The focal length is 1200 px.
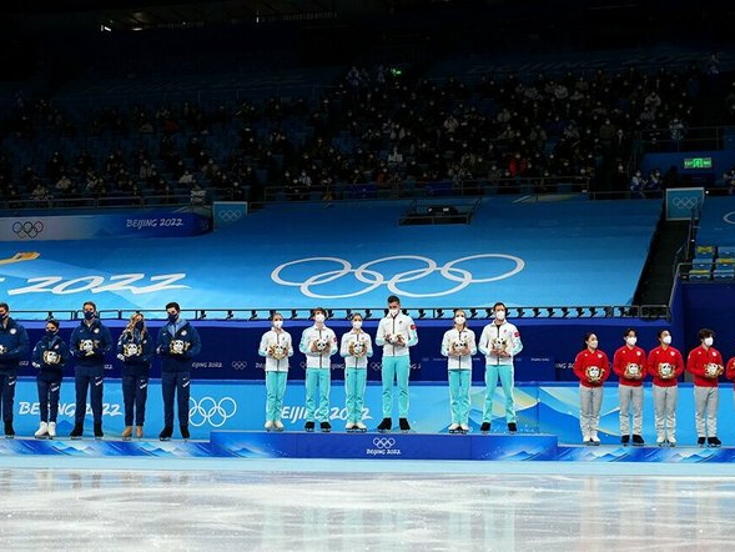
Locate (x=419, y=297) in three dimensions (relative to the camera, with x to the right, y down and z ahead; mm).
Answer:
(1212, 505, 27857)

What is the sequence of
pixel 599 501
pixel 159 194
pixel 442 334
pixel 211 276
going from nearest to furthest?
pixel 599 501, pixel 442 334, pixel 211 276, pixel 159 194

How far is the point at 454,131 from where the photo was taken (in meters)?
37.8

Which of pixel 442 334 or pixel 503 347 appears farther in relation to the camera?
pixel 442 334

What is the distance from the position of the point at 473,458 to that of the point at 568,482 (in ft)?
13.6

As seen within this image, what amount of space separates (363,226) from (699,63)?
571 inches

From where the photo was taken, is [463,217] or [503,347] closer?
[503,347]

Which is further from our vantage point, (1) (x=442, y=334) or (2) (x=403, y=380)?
(1) (x=442, y=334)

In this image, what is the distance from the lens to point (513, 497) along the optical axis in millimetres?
12821

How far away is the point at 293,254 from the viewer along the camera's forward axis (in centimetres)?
3156

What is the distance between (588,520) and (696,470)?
6.37 metres

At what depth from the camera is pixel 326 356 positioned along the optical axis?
19.7m

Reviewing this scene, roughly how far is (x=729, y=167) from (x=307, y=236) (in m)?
12.3

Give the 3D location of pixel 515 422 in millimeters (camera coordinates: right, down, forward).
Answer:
(2403, 2373, 19509)

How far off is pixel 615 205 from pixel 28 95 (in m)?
25.9

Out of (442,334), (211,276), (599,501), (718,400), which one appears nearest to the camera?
(599,501)

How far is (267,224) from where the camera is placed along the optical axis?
34317 mm

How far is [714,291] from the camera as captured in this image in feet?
86.0

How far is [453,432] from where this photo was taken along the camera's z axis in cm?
1901

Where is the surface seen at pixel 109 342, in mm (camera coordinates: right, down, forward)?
(-4335, 1121, 20161)

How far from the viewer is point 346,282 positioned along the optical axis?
29.2 meters

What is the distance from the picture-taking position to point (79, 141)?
1668 inches

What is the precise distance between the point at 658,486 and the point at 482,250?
1673 cm
